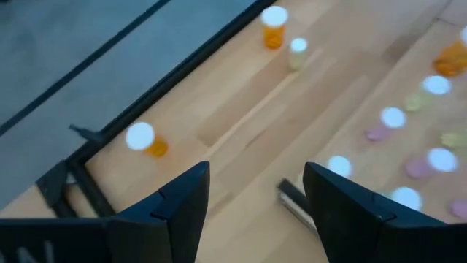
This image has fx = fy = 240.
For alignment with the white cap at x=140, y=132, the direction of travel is left.
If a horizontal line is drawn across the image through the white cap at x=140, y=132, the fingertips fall below it.
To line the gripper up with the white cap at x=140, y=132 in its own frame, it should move 16 cm to the left and 7 cm down.
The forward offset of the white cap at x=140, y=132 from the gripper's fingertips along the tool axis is 25 cm.
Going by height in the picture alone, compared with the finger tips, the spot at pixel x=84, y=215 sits lower.
